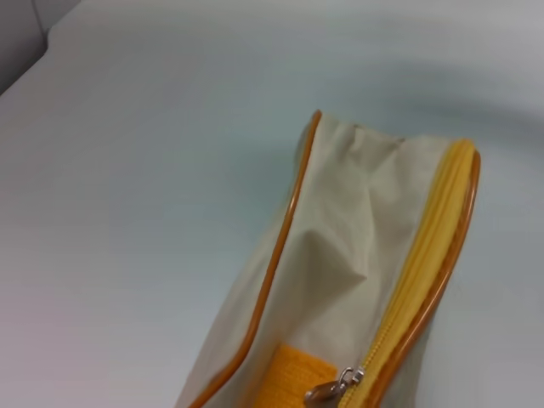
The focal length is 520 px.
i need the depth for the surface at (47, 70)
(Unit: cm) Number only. 51.9
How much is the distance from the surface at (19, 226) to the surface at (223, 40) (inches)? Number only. 11.8
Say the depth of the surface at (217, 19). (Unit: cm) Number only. 59.3
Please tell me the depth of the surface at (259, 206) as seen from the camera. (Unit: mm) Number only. 384
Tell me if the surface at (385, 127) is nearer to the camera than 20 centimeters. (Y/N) N.
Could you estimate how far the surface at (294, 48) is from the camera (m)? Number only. 0.545
